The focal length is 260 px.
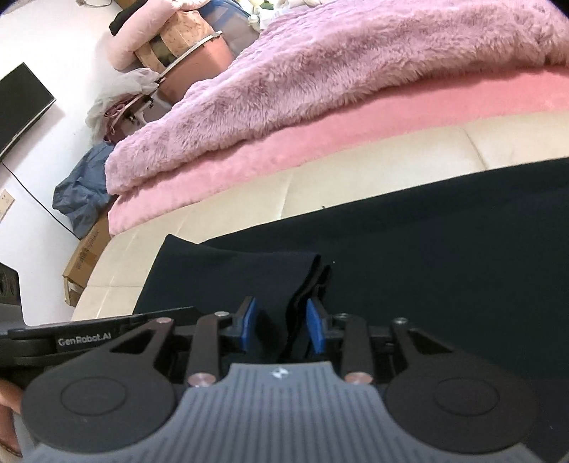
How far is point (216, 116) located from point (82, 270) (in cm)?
115.2

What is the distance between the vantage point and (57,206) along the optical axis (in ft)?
3.229

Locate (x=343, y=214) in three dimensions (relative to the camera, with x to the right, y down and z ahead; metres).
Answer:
(0.047, -0.019, 0.197)

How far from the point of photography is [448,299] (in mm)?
129

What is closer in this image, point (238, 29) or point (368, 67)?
point (368, 67)

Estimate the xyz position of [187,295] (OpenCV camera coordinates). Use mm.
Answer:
(-81, 48, 214)

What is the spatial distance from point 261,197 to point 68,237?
1.433m

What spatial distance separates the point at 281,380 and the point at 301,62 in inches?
14.12

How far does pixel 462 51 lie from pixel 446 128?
0.367ft

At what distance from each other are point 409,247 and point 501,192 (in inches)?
3.40

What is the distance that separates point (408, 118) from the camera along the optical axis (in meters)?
0.251

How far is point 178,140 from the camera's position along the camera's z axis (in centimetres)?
43.1

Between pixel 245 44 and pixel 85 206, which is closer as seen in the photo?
pixel 85 206

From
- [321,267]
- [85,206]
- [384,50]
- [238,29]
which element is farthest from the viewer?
[238,29]

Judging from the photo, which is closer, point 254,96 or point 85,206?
point 254,96

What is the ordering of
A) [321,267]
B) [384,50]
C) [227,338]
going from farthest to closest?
[384,50] → [321,267] → [227,338]

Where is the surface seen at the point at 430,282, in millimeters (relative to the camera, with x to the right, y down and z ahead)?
(90, 26, 142)

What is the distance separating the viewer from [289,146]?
34.4 cm

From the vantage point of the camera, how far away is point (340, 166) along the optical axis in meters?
0.271

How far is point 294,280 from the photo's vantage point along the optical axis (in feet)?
0.547

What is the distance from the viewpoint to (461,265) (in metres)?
0.136

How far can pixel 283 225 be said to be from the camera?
0.223 m

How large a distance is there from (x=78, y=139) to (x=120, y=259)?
133.6 centimetres
